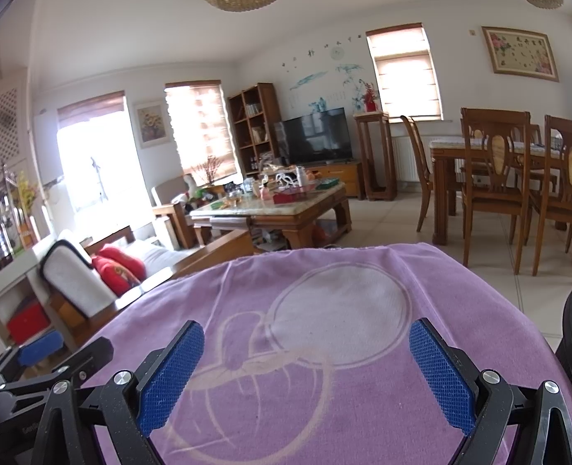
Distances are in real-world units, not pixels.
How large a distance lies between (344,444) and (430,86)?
144.58 inches

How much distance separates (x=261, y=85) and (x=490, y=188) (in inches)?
144.84

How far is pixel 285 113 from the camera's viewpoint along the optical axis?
396.0 centimetres

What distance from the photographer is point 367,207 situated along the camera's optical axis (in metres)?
2.891

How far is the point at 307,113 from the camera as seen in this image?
12.242ft

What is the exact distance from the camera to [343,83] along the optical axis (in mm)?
3203

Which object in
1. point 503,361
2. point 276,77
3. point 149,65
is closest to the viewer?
point 503,361

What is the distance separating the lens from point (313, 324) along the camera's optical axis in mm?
242

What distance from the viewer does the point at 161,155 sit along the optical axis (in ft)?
10.832

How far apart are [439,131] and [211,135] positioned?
3436 millimetres

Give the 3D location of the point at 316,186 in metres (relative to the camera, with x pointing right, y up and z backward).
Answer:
(0.245, 0.373, -2.053)

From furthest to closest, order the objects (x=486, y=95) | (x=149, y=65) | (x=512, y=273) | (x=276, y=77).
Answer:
1. (x=276, y=77)
2. (x=149, y=65)
3. (x=486, y=95)
4. (x=512, y=273)

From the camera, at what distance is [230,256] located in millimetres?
1052

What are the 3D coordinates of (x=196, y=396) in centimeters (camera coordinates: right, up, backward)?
(-8.2, -14.1, -18.1)

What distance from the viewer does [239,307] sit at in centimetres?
29.9

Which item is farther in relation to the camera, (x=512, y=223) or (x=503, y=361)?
(x=512, y=223)

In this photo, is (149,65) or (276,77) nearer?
(149,65)

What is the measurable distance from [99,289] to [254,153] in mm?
3875

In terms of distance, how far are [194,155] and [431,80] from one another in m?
3.569

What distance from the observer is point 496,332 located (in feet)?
0.503

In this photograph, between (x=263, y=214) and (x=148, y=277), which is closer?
(x=148, y=277)

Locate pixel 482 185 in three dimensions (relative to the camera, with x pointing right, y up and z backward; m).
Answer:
(1.248, 0.334, -1.278)

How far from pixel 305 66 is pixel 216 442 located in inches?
169.23
